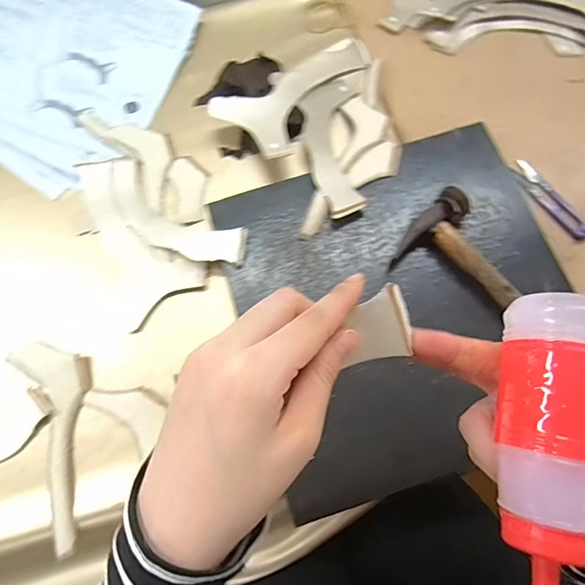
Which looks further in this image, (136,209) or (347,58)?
(347,58)

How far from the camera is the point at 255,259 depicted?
1.391 feet

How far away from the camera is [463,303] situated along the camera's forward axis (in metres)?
0.413

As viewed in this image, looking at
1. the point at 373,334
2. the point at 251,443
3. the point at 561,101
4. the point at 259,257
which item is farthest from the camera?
the point at 561,101

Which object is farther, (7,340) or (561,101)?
(561,101)

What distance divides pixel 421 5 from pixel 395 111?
0.471 feet

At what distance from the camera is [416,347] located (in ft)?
0.737

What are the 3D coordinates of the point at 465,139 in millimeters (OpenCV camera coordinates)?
(176, -155, 459)

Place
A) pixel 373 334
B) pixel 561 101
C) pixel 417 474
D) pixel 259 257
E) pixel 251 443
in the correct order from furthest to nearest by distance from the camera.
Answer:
pixel 561 101 → pixel 259 257 → pixel 417 474 → pixel 373 334 → pixel 251 443

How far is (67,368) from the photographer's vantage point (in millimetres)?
415

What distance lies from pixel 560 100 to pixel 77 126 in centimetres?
52.8

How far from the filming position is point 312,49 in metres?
0.514

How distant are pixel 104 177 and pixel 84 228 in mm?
58

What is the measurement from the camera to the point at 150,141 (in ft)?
1.602

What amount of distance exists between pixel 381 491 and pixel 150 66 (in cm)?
49.7

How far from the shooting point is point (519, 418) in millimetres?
197

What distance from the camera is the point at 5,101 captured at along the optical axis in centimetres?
49.9

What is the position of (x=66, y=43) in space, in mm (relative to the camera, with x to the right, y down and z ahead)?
(-255, -280, 508)

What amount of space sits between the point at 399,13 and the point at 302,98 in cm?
17.8

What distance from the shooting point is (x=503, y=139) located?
48.4 cm

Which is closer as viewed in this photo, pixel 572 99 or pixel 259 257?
pixel 259 257

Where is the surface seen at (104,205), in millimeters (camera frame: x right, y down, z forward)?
(-192, -89, 460)

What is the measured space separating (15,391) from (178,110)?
12.98 inches
